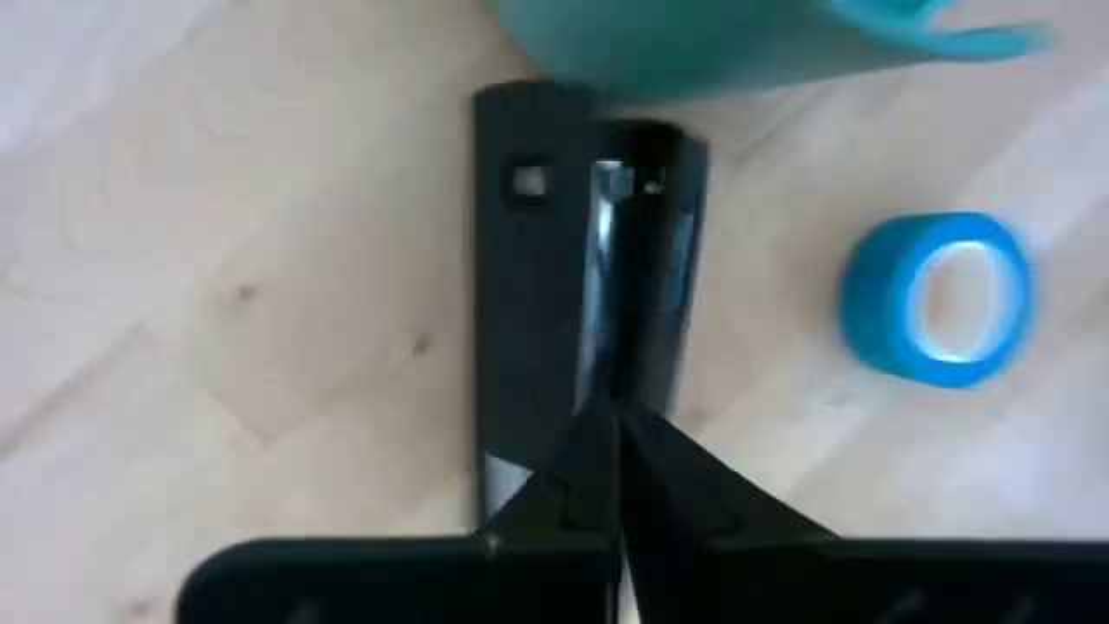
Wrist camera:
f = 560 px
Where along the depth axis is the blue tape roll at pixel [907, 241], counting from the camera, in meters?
Along the camera's viewing axis, the blue tape roll at pixel [907, 241] is 0.190 meters out.
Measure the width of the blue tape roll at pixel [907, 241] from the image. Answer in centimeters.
A gripper closing on the blue tape roll at pixel [907, 241] needs an opening of about 6.6 centimeters.
